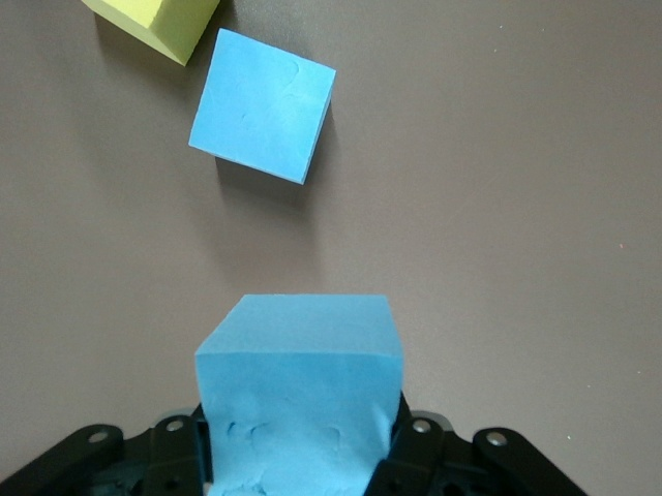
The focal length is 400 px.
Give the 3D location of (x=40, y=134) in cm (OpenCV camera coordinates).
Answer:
(-18.6, -7.5, 25.1)

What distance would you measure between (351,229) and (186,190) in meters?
0.112

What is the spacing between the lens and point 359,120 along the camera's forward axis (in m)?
0.263

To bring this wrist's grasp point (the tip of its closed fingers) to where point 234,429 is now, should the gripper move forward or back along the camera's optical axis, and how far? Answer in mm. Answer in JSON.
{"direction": "back", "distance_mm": 45}

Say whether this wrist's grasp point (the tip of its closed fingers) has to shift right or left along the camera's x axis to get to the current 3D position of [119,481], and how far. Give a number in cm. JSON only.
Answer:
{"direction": "left", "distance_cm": 4.6}

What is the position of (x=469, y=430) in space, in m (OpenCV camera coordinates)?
(0.101, 0.134, 0.300)

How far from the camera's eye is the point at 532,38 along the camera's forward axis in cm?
26.3

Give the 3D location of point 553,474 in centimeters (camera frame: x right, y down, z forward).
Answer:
(5.1, 5.2, 9.3)

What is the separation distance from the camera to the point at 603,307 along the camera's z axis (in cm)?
29.3

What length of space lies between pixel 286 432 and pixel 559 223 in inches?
9.81

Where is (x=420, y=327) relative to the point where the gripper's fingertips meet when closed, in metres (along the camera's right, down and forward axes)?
(0.072, -0.009, 0.122)

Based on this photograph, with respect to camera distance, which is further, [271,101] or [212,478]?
[271,101]

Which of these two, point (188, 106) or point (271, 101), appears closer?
point (271, 101)

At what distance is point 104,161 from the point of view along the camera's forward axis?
0.256m

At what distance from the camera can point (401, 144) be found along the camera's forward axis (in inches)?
10.51

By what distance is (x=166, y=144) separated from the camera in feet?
0.844

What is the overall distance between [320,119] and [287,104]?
0.059 feet

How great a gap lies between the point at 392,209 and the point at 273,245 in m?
0.084

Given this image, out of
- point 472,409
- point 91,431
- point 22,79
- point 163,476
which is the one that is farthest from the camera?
point 472,409

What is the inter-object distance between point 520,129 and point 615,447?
0.257 metres

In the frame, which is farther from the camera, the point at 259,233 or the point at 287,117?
the point at 259,233

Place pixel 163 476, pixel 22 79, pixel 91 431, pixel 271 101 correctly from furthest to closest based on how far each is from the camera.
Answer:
pixel 22 79 > pixel 271 101 > pixel 91 431 > pixel 163 476

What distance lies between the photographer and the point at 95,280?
266mm

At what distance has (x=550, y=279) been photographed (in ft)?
0.942

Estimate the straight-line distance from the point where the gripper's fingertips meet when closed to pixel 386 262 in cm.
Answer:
13.4

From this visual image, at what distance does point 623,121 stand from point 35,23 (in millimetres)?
385

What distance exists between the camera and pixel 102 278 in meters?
0.266
